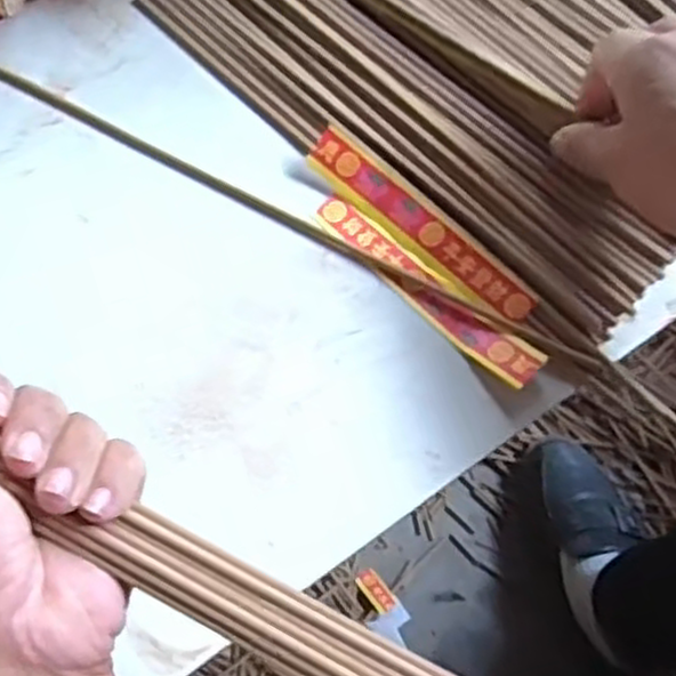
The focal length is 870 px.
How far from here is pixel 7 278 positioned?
389mm

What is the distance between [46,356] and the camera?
1.224ft

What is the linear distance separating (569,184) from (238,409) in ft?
0.601

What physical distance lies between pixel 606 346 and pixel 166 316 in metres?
0.196

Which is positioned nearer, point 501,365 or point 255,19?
point 501,365

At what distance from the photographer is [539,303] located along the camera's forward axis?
0.410m

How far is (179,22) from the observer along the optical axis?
1.481 ft

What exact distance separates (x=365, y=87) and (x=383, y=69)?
0.013 m

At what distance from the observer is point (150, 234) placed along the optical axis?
16.04 inches

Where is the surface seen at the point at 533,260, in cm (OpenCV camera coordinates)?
(8.5, -3.2, 41.9)

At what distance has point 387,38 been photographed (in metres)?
0.452

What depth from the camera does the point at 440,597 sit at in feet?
2.577

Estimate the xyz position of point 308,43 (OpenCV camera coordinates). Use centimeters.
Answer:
(-1.8, -14.1, 45.1)

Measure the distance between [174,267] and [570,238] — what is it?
7.07 inches

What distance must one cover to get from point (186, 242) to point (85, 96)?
0.307 feet

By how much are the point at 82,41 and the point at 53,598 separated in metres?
0.306

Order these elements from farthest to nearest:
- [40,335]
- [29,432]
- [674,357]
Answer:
[674,357] → [40,335] → [29,432]

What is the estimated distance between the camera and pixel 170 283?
399 mm

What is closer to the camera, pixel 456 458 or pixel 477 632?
pixel 456 458

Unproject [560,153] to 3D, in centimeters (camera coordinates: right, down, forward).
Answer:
(9.6, -8.0, 42.8)

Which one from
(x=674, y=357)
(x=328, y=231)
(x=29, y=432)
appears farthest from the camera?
(x=674, y=357)

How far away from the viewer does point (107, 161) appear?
41.8 centimetres

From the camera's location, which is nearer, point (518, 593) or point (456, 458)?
point (456, 458)
